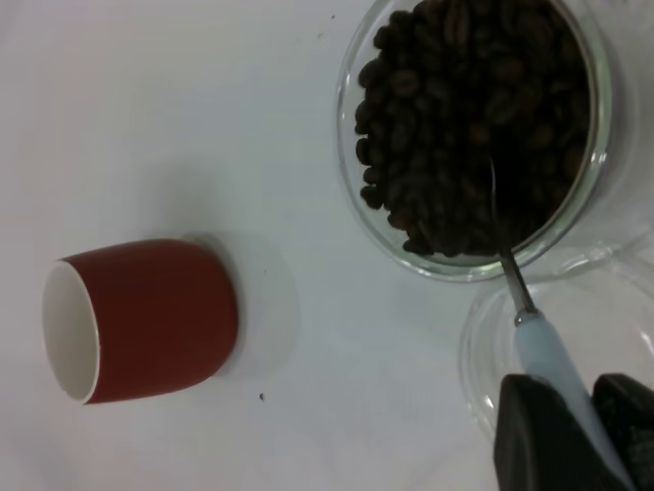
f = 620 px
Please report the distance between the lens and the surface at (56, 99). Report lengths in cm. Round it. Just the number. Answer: 53
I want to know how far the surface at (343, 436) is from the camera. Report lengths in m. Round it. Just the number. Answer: 0.32
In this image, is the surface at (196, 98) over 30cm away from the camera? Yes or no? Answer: Yes
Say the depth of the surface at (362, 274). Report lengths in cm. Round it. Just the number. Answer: 30
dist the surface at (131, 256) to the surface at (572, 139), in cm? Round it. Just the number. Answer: 26
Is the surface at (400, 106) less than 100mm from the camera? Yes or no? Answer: No
